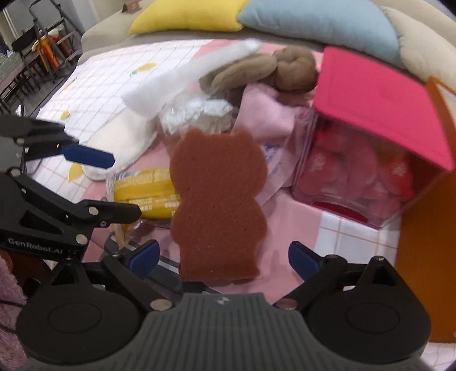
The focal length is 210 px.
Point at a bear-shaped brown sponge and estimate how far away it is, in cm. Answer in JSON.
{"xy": [218, 200], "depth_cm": 15.5}
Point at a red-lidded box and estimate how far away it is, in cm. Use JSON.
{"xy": [379, 114], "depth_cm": 10.7}
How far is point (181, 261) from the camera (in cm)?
14.9
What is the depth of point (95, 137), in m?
0.298
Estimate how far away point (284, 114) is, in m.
0.163
